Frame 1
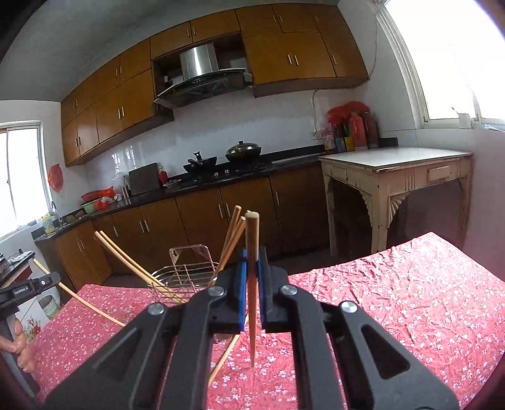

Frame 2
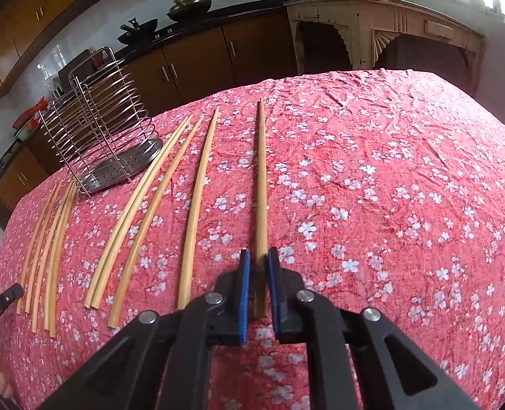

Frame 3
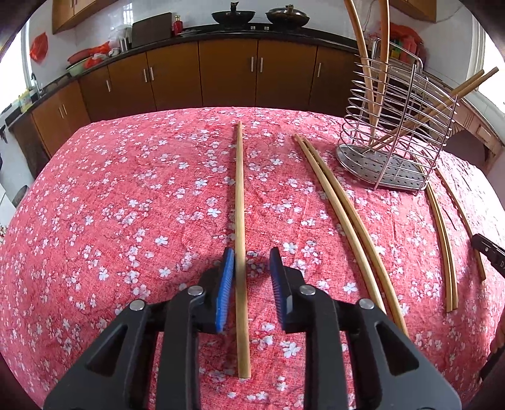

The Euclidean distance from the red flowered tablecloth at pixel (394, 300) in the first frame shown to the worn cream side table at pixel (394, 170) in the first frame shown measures 49 cm.
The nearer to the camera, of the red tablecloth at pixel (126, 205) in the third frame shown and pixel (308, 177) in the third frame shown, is the red tablecloth at pixel (126, 205) in the third frame shown.
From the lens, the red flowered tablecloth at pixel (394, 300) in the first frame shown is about 26 cm away.
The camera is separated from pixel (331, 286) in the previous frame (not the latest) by 11 cm.
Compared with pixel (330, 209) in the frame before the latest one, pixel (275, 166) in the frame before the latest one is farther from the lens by 4 cm.
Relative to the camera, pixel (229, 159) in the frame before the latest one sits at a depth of 20 cm.
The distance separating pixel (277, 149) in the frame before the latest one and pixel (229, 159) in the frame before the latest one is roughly 5 cm.
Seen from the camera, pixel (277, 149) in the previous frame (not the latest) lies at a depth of 20 cm.
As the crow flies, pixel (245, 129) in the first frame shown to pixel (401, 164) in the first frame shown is 153 cm.
